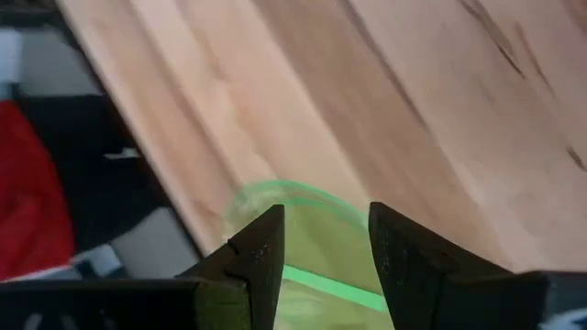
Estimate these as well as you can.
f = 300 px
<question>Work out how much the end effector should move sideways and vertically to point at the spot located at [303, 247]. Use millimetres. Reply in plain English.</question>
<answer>For a straight-on approach to the spot located at [303, 247], shift the end effector 8 millimeters left and 64 millimeters down.</answer>
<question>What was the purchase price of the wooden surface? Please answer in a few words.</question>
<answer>The photograph cannot show that.</answer>
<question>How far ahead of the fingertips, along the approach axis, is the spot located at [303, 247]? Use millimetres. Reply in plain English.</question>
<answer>Only counting the approach direction, the spot located at [303, 247] is forward of the fingertip plane by 69 millimeters.</answer>
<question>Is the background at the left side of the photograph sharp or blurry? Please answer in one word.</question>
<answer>Blurry</answer>
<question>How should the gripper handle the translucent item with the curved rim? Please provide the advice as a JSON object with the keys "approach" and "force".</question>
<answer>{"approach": "close the fingers slowly on the rim", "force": "gentle"}</answer>
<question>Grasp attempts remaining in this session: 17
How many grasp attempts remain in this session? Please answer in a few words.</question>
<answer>17 grasp attempts</answer>
